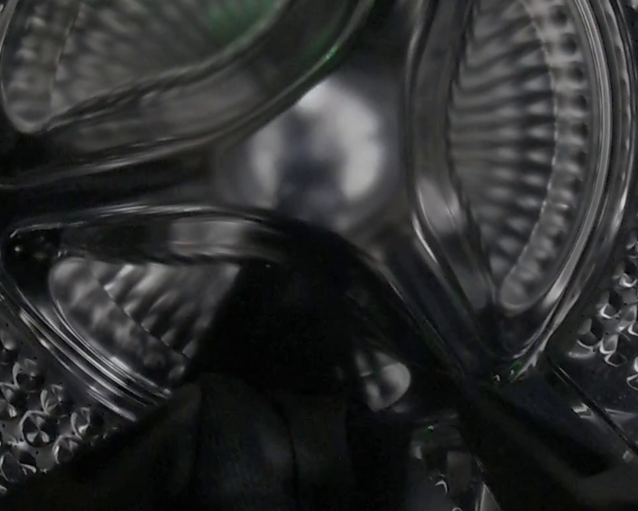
- viewer distance to the point at [458, 232]: 0.21 m
- viewer distance to the point at [534, 275]: 0.26 m
- viewer distance to the point at [587, 124]: 0.22 m
